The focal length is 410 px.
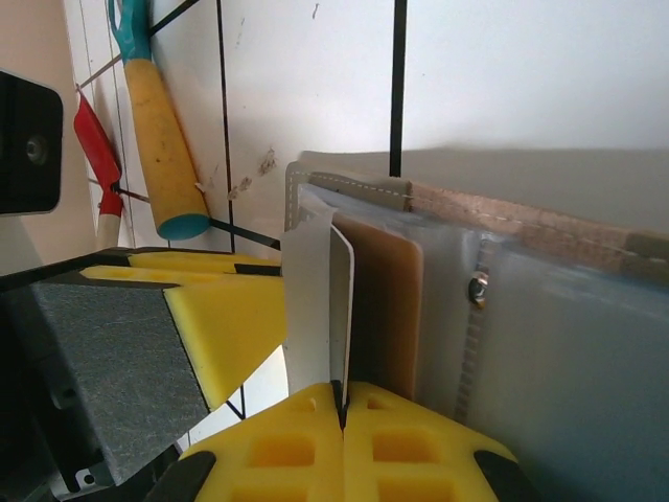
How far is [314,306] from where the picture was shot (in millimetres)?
129

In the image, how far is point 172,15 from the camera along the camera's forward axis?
20.4cm

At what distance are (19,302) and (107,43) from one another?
297mm

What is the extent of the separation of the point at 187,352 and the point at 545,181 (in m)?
0.092

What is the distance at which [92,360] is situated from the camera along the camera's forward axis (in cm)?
10.7

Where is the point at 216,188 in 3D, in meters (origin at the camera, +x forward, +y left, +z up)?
(0.193, 0.055, 0.031)

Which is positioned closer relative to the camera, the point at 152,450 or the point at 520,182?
the point at 520,182

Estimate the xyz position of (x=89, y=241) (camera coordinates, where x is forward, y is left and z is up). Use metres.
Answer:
(0.556, 0.332, 0.019)

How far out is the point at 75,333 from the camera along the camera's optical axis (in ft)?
0.347

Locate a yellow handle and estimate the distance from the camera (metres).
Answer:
(161, 137), 0.203 metres

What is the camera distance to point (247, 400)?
0.206 metres

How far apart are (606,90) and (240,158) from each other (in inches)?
5.25

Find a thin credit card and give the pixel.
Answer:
(336, 304)

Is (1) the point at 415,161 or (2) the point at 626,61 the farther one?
(1) the point at 415,161

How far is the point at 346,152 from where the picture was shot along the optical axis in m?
0.117

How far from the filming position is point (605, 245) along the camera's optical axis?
0.065 metres

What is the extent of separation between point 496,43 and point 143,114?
0.606 feet

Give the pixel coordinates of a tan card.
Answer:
(385, 304)

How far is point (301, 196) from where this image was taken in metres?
0.130

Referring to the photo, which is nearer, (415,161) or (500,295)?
(500,295)
